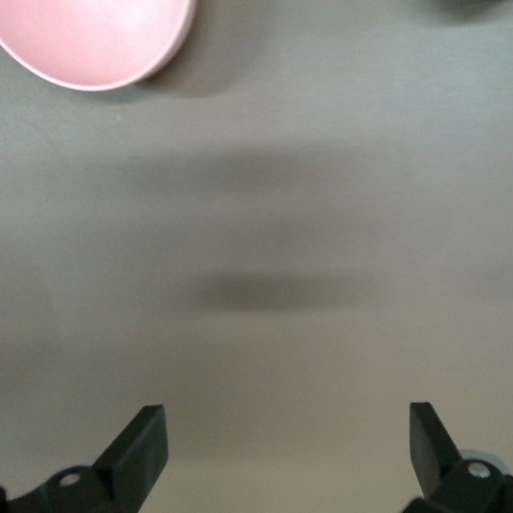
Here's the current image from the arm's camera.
Question: For alignment with the pink plate @ [87, 45], what lateral step should the arm take? Give it in m.
Answer: 0.14 meters left.

Question: What's the approach distance from the fingertips to the pink plate @ [87, 45]? Give it in m.
Answer: Roughly 0.14 meters.

